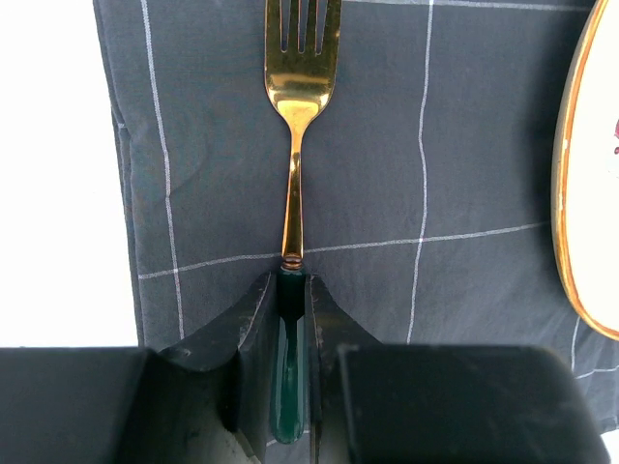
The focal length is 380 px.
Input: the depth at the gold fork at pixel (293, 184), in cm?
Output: 13.1 cm
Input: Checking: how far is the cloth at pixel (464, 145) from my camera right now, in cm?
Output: 14.8 cm
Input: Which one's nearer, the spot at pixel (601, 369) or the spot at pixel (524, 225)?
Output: the spot at pixel (524, 225)
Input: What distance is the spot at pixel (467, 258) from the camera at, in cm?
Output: 16.3 cm
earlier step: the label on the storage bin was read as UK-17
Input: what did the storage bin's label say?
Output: the label said UK-17.
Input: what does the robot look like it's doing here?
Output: it seems to be picking up or setting down a fork next to a dish.
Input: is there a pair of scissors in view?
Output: no, there isn't
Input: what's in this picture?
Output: a black gripper is at the green handle of a gold fork over a dark grey cloth with white lines, with part of a gold-rimmed white dish on the right.
